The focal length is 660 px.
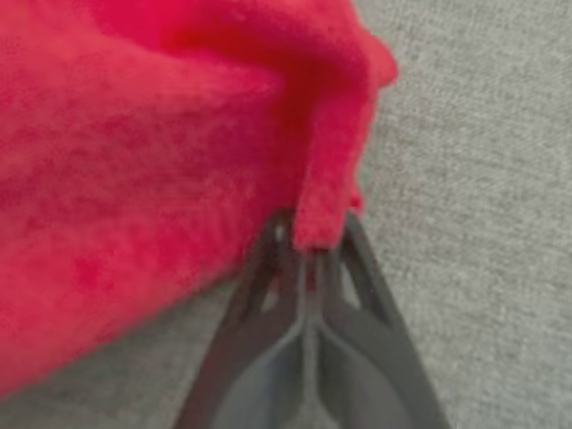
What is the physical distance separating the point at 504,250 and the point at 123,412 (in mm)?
64

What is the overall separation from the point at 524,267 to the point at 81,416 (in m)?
0.07

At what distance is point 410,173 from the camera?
115mm

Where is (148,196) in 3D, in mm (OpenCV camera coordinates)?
(-21, -3, 99)

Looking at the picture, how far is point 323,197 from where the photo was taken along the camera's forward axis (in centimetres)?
9.7

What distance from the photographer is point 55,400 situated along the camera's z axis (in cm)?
9.6

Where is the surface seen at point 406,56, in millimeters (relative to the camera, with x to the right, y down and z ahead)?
(24, -31, 128)

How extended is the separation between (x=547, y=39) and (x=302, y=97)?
6.1 cm

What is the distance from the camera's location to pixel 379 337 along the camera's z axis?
80 millimetres

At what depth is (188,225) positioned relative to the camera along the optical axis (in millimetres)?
102

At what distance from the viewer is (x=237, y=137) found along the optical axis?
0.10 meters

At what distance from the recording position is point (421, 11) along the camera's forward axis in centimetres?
13.5

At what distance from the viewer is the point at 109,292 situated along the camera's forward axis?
93 mm

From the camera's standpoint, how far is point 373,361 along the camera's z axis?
0.251 ft

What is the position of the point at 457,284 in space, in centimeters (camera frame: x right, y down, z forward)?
(2.7, 1.1, 10.6)
